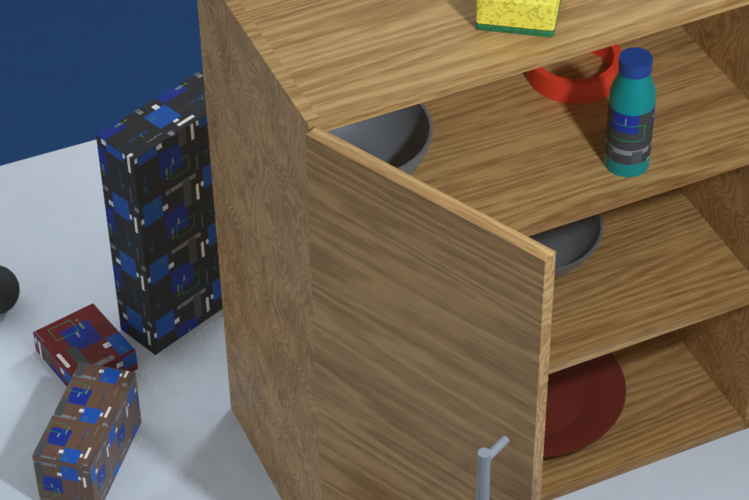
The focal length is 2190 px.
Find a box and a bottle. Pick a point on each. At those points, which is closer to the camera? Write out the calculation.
Box: pixel (88, 434), depth ≈ 222.6 cm
Bottle: pixel (630, 115), depth ≈ 197.0 cm
Compare the depths: 197.0 < 222.6
Answer: bottle
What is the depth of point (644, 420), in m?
2.321
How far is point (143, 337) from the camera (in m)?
2.413
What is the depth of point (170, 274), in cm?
236.2
